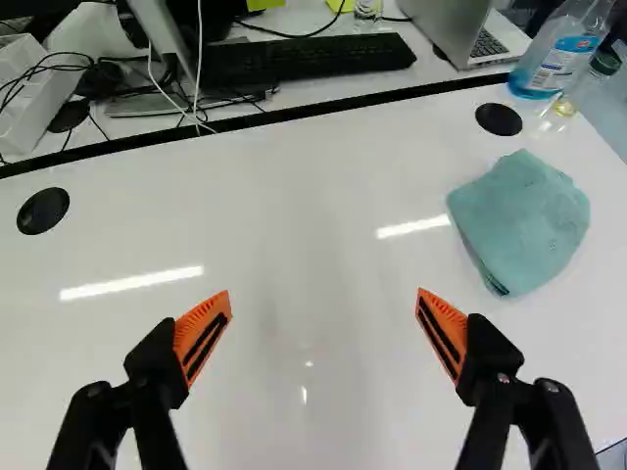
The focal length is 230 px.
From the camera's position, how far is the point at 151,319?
0.999ft

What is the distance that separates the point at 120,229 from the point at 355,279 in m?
0.363

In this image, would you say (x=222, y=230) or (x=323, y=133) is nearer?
(x=222, y=230)

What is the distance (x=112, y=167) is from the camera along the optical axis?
1.311 ft

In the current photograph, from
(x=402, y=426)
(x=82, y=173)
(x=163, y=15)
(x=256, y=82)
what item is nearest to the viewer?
(x=402, y=426)

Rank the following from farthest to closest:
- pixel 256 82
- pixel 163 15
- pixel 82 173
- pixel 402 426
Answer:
pixel 256 82
pixel 82 173
pixel 163 15
pixel 402 426

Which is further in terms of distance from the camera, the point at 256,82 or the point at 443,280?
the point at 256,82

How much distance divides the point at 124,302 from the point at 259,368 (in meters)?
0.205

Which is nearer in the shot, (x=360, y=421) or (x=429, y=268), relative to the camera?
(x=360, y=421)

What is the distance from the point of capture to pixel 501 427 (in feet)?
0.277

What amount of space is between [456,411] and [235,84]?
0.635m

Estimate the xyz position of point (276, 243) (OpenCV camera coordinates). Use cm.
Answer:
(-6.8, -0.1, 34.9)

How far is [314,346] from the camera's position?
0.295m

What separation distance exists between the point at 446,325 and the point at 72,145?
0.639 m

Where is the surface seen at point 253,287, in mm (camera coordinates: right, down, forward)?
(-95, 60, 323)

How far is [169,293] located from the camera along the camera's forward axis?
1.047 ft

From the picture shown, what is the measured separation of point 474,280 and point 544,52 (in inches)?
17.40

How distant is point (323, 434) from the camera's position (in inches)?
10.22

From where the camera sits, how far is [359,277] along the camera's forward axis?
32.9 cm

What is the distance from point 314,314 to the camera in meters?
0.309

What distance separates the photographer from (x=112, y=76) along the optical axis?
447 millimetres

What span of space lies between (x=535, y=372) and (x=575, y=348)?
7.0cm

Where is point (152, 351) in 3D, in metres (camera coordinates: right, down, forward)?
(-0.083, 0.052, 0.113)
